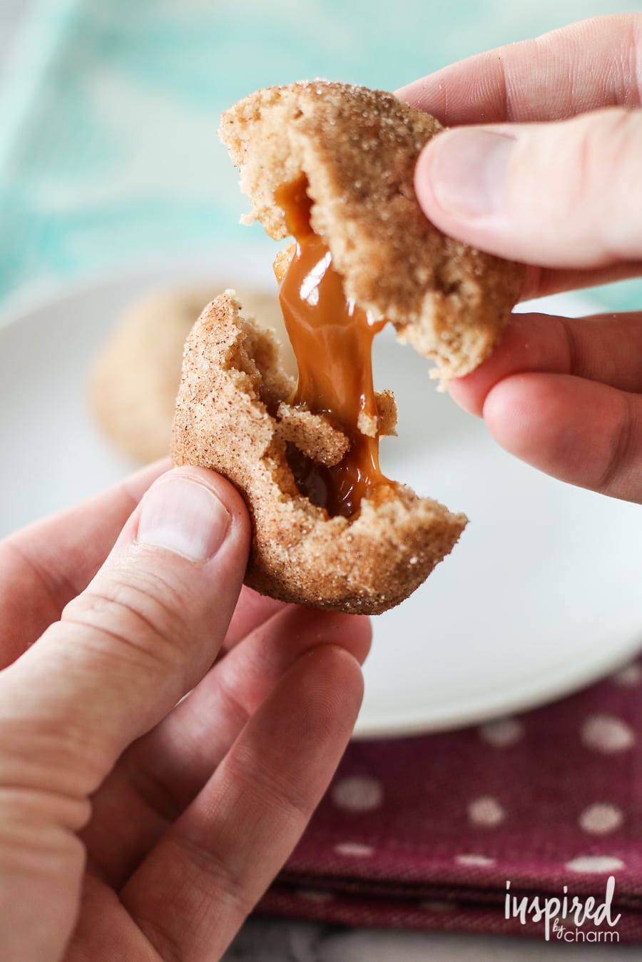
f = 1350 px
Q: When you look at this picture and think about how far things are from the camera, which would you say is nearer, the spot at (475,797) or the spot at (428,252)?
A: spot at (428,252)
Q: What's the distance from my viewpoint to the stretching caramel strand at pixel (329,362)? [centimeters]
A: 22
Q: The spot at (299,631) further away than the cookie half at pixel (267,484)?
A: yes
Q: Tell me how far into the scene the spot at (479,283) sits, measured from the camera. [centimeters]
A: 20
